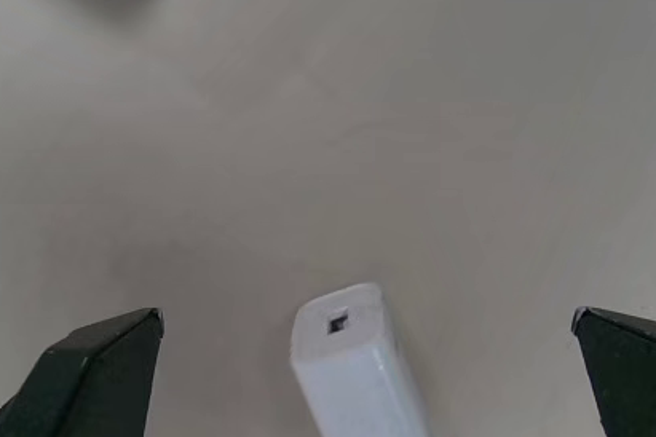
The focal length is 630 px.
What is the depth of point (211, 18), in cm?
13.0
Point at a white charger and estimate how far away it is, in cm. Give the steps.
Position in the image: (367, 405)
Endpoints: (319, 427), (417, 391)
Apparent size = sqrt((417 - 319)^2 + (427 - 391)^2) = 104 px
True size ≈ 2.3 cm
Distance = focal length * true size / apparent size = 630 * 2.3 / 104 = 13.9 cm
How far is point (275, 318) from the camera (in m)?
0.156
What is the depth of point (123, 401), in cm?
8.3
